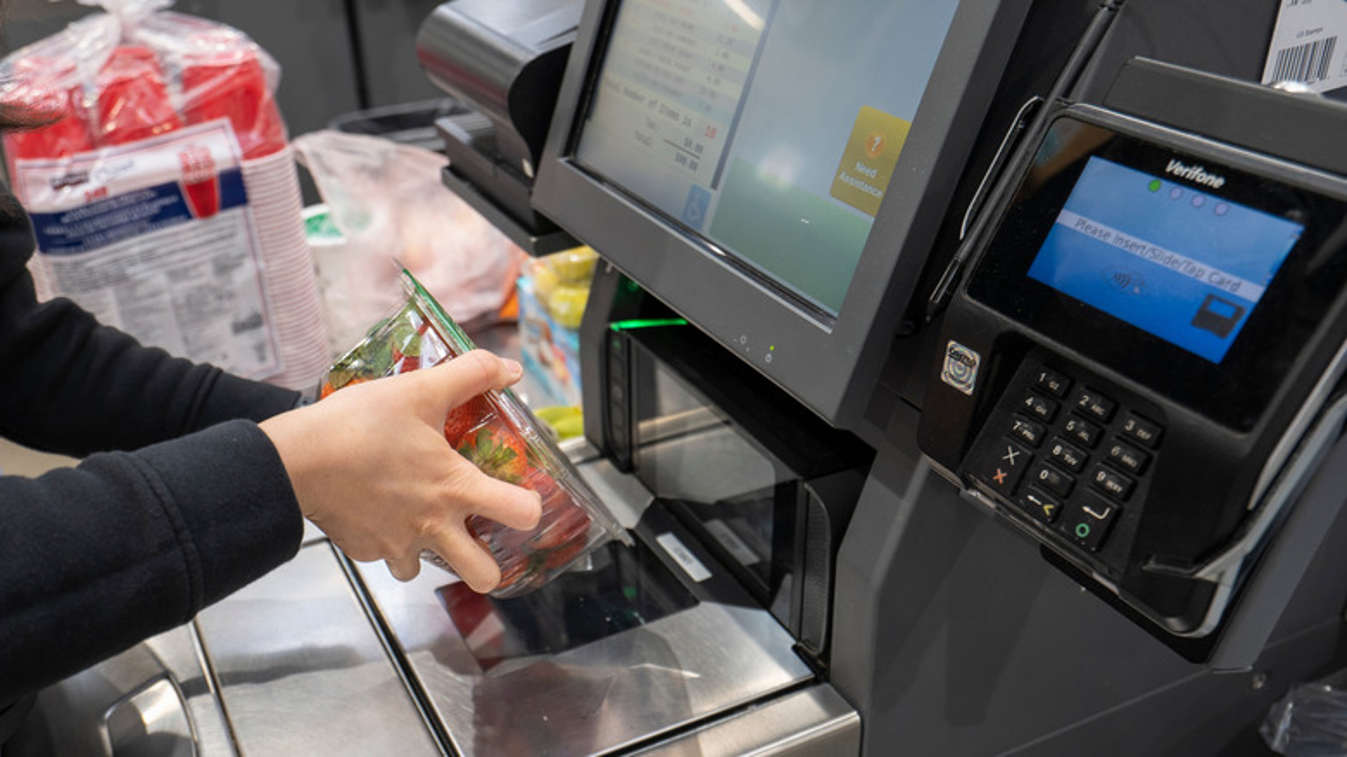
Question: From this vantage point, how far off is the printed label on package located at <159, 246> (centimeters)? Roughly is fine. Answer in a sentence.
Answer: In this image, the depth of the printed label on package located at <159, 246> is roughly 132 centimeters.

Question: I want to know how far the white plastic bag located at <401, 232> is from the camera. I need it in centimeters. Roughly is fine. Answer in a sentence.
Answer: In camera coordinates, the white plastic bag located at <401, 232> has a depth of 149 centimeters.

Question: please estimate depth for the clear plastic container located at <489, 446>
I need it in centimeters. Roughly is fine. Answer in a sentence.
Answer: Along the camera's viewing axis, the clear plastic container located at <489, 446> is 73 centimeters out.

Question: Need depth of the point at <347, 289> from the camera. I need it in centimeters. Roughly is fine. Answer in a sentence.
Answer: From the lens, the point at <347, 289> is about 149 centimeters away.

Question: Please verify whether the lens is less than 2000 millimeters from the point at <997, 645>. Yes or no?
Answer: yes

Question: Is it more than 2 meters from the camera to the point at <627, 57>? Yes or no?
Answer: no

